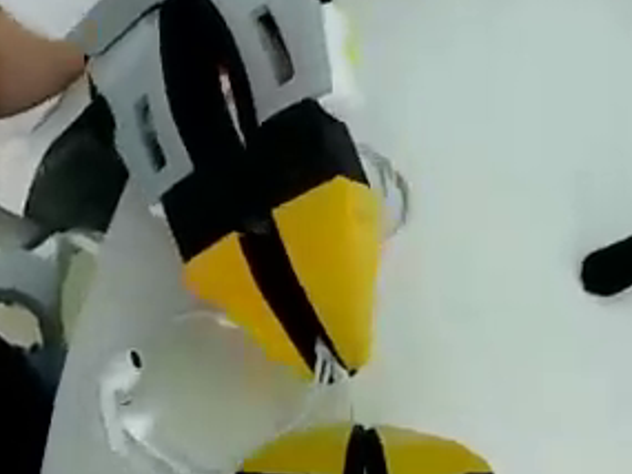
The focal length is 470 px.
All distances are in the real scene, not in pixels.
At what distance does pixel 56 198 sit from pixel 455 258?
776 millimetres

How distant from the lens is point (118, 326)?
16.9 centimetres

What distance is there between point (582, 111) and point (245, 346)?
0.250 meters

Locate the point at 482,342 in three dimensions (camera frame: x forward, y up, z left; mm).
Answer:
(154, -37, -57)

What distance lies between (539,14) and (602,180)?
0.286 meters

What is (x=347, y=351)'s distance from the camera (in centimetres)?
12.3

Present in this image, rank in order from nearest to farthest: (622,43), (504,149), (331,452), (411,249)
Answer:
(331,452)
(411,249)
(504,149)
(622,43)

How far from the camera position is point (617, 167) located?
21.7 cm

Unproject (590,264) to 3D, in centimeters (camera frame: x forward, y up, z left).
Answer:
(16.3, -1.2, -10.8)

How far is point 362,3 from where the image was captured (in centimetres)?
42.1

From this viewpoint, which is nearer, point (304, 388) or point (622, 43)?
point (304, 388)

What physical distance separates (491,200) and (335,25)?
0.120m

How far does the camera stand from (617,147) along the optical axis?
231 mm

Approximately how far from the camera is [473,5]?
41.7cm

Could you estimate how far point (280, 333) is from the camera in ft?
0.416

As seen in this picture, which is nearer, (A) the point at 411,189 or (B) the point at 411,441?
(B) the point at 411,441

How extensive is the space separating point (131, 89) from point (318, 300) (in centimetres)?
9.1

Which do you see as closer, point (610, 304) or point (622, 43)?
point (610, 304)

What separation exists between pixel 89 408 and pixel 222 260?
77 millimetres

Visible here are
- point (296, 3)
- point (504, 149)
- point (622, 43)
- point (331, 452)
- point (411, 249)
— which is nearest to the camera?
point (331, 452)

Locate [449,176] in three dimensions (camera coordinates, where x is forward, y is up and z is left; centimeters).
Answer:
(21.9, 2.9, -6.4)

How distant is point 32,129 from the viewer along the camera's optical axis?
70.6 centimetres

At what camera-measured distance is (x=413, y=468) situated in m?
0.089
